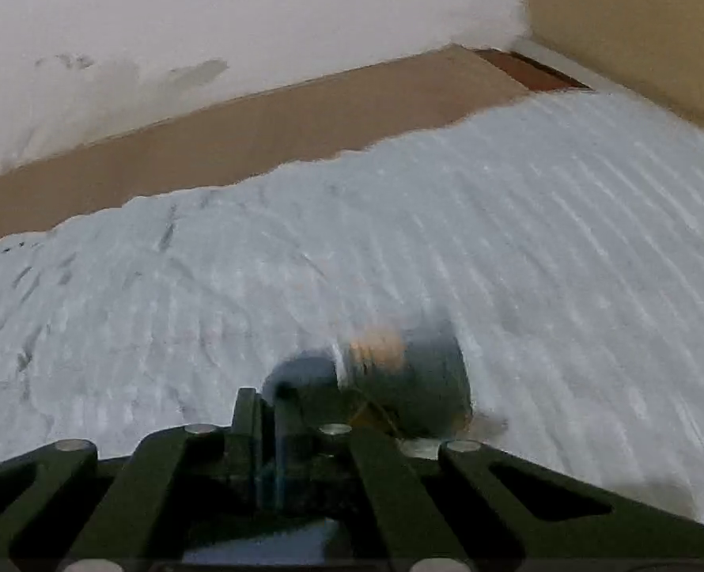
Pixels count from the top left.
Farther one, the bedspread @ [618, 254] or the spot at pixel [239, 248]? Reply in plain English.
Looking at the bedspread @ [618, 254] and the spot at pixel [239, 248], the one further back is the spot at pixel [239, 248].

Where along the depth axis is the spot at pixel [344, 66], counting from the camera? Reply in plain English.
Measured from the camera, the spot at pixel [344, 66] is 1350 mm away.

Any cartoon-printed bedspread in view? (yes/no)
no

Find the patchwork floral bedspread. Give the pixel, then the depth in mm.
I don't see any patchwork floral bedspread in this image.

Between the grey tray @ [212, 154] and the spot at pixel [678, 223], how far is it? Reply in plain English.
I don't see any grey tray in this image.

Tell me the distance from the viewpoint to the spot at pixel [192, 250]. Reply in plain English.
The depth of the spot at pixel [192, 250] is 489 mm.

